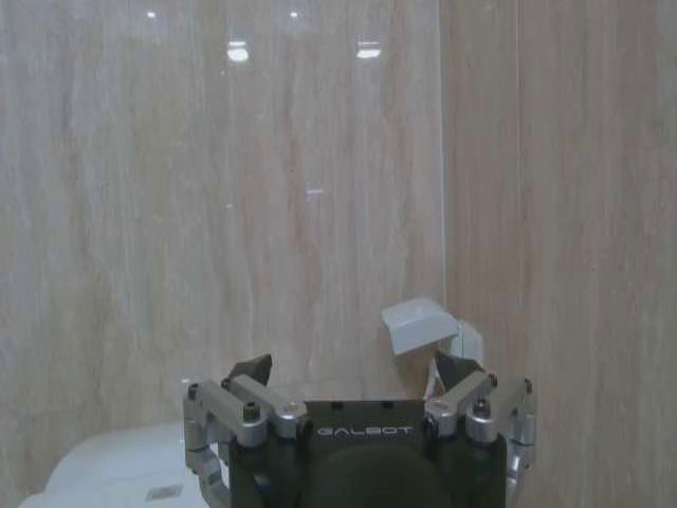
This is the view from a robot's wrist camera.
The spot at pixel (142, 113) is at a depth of 63 cm.
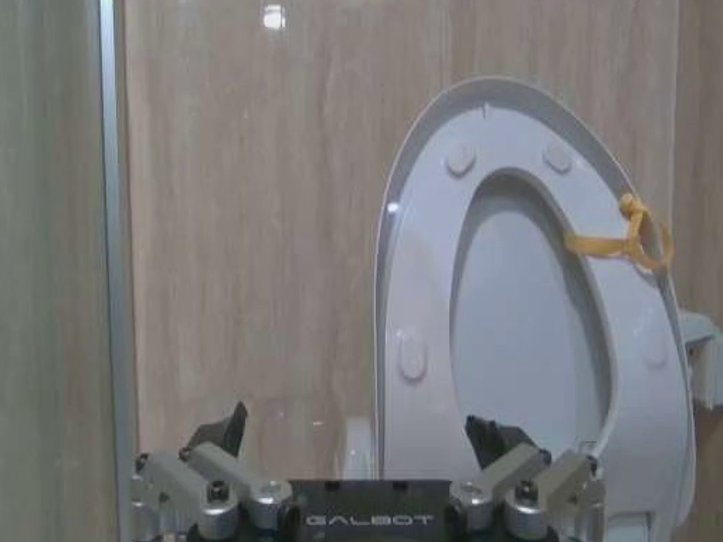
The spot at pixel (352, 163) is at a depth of 86 cm.
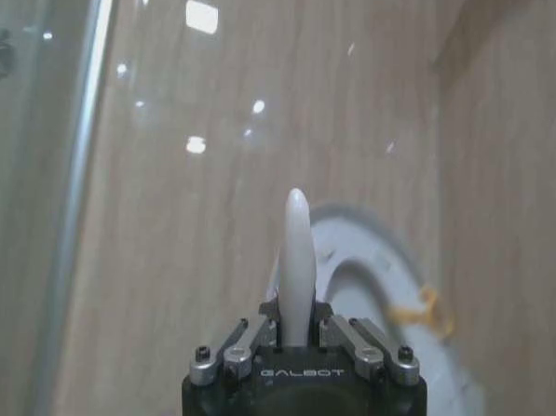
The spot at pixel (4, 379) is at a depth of 61 cm.
